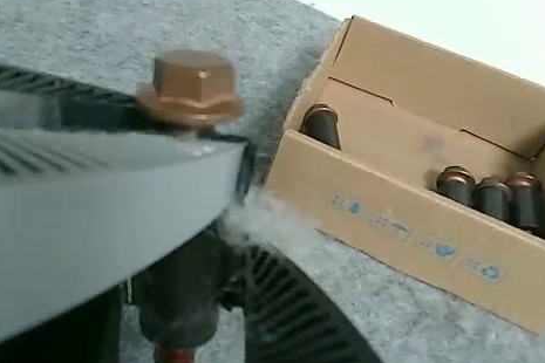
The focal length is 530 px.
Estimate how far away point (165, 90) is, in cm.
10.0
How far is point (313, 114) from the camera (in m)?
0.32
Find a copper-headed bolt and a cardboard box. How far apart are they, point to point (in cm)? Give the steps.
Copper-headed bolt: pixel (190, 94), depth ≈ 9.8 cm
Cardboard box: pixel (421, 108), depth ≈ 37.2 cm
Offset in the image plane ≈ 15.0 cm
Depth offset = 37.2 − 9.8 = 27.4 cm
Distance = √(offset in the image plane² + depth offset²) = √(15.0² + 27.4²) = 31.2 cm
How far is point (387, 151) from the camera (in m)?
0.34
